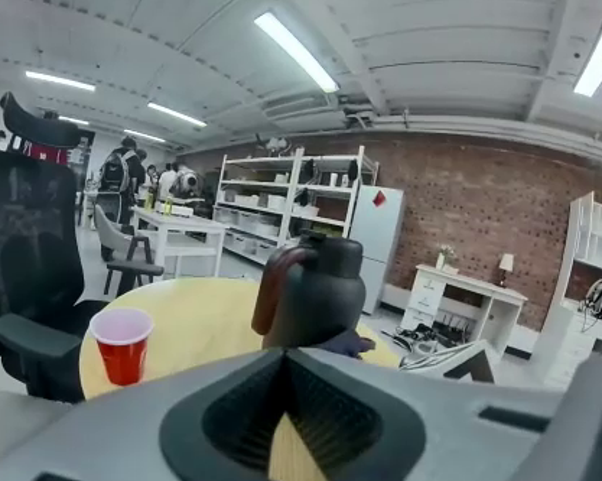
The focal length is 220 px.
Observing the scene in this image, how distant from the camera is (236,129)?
16.080ft

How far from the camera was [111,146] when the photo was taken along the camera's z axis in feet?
14.498

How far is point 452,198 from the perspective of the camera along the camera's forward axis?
2532 mm

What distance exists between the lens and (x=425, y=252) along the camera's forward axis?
273.0 cm

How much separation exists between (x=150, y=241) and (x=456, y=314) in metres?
3.387

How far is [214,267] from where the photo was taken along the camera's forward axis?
174.5 centimetres

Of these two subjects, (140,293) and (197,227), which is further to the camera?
(197,227)

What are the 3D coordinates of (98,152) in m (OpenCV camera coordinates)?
(-5.281, -2.369, 4.147)

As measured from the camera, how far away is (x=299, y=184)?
320.0 cm

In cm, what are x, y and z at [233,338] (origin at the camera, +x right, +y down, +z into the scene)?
(-12.1, 17.9, 36.1)

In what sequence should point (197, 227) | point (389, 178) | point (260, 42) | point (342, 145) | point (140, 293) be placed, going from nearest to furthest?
1. point (140, 293)
2. point (197, 227)
3. point (260, 42)
4. point (389, 178)
5. point (342, 145)

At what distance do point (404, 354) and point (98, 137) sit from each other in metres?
7.641

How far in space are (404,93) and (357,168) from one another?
1.344 m

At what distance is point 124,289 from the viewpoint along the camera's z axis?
0.767 metres

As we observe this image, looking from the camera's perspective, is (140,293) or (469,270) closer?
(140,293)

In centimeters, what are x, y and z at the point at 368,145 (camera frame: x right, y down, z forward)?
(107.8, -149.4, 321.7)

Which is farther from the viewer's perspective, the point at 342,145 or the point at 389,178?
the point at 342,145

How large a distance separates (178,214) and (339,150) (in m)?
2.830

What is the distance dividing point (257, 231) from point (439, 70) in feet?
11.144

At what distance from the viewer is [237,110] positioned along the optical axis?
3.784 metres

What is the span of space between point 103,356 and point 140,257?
150.8cm

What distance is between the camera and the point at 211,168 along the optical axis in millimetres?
5395

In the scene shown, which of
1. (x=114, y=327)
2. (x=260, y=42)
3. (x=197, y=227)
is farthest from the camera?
(x=260, y=42)
